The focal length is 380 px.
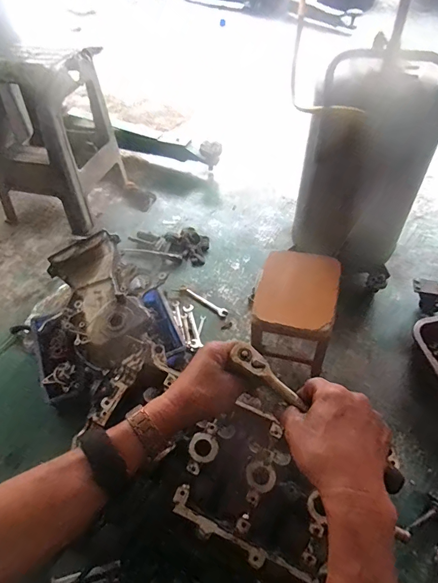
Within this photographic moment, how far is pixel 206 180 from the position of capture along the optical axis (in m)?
1.930

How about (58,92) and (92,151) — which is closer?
(58,92)

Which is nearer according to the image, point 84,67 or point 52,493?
point 52,493

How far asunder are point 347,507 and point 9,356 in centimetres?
125.8

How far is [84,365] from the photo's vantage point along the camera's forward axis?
1.066 meters

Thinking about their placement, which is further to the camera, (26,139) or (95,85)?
(26,139)

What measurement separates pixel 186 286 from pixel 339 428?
3.732 ft

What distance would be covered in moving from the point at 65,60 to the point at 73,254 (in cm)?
71.5

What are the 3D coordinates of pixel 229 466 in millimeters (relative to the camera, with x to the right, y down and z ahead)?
(15, 245, 532)

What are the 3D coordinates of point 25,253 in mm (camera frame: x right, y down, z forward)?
(-818, -159, 1597)

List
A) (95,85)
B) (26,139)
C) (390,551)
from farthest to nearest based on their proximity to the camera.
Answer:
(26,139) > (95,85) > (390,551)

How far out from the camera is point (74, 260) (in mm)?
1223

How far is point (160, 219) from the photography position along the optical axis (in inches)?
66.75

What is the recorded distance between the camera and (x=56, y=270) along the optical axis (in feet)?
3.965

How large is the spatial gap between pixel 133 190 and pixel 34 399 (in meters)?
1.041

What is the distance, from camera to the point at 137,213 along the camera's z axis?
172.7cm

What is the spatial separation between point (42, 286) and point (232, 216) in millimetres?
856

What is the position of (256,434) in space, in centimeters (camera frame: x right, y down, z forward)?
(5.4, 21.0, 55.9)

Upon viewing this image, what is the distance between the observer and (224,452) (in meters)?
0.542

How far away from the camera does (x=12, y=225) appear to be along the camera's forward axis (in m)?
1.674

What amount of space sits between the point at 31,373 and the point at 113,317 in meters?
0.391

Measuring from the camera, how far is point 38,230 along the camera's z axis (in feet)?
5.380

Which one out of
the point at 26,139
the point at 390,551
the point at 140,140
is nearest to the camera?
the point at 390,551
